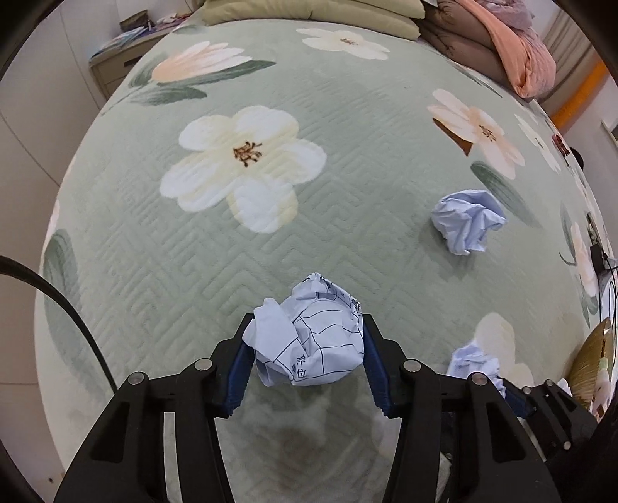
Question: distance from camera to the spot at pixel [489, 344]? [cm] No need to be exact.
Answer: 15 cm

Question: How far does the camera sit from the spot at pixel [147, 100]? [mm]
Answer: 202 mm

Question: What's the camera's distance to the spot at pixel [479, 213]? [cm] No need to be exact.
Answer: 13 cm

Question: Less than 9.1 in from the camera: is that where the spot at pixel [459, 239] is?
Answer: Yep

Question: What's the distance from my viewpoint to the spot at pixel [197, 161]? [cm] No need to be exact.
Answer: 17 cm

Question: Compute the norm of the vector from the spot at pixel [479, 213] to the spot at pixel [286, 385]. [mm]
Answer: 170 mm

